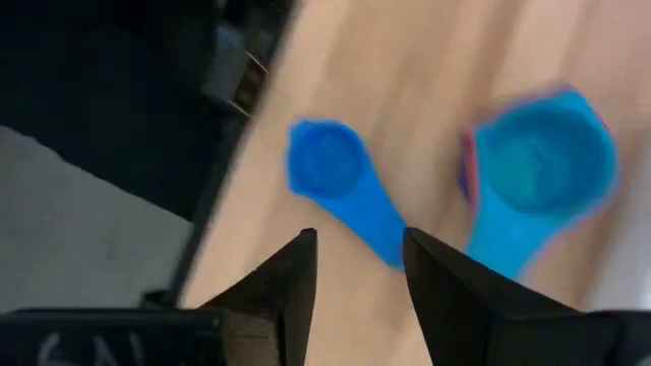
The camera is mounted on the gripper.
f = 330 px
**Would a 1.7 in slot accommodate the light blue cup seen at (541, 156) widthwise?
(1) Yes
(2) No**
2

**Farther one, the light blue cup seen at (541, 156) or the separate blue cup seen at (333, 177)?
(1) the separate blue cup
(2) the light blue cup**
1

